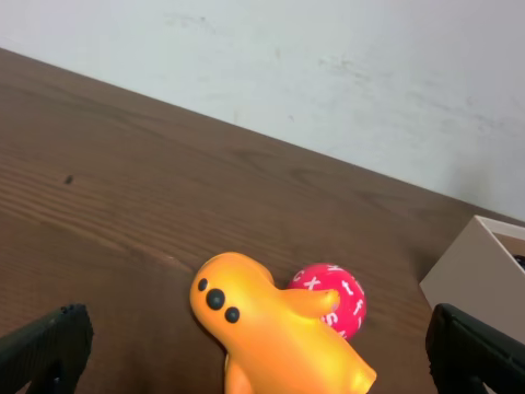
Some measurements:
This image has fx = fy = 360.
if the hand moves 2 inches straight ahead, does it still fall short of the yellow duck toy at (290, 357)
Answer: yes
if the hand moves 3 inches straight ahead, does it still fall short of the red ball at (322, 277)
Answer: yes
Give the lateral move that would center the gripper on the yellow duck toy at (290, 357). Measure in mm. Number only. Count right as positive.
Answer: 23
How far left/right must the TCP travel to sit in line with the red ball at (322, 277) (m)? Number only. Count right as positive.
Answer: 0.054
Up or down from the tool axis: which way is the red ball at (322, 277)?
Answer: down
